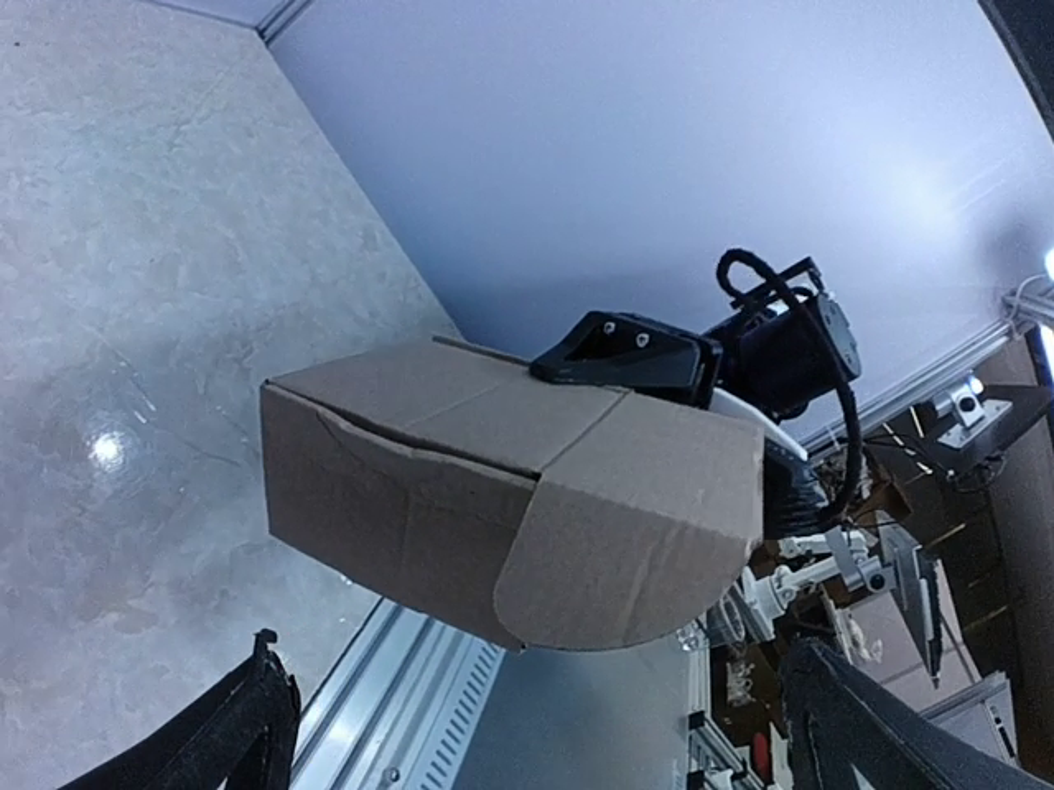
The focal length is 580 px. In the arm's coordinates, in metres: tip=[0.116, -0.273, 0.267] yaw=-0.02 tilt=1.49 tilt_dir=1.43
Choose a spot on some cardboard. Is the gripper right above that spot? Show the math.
Cardboard: at (529, 511)
Spot straight below the gripper: (99, 775)
Gap right in the image: about 0.002 m
Gap up in the image: about 0.047 m
Image right, in the arm's axes = (cos(yaw), sin(yaw)) = (cos(-0.02), sin(-0.02)) = (1.000, -0.020)
Image up, in the arm's axes = (-sin(yaw), cos(yaw)) = (0.020, 1.000)
Move = gap right * image right + gap up * image up = 0.002 * (1.000, -0.020) + 0.047 * (0.020, 1.000) = (0.003, 0.047) m
Goal = tip + move = (0.116, -0.273) + (0.003, 0.047) = (0.119, -0.226) m
Distance to move = sqrt(0.003^2 + 0.047^2) = 0.047 m
Lined up (within 0.02 m)? 0.047 >= 0.02, so no
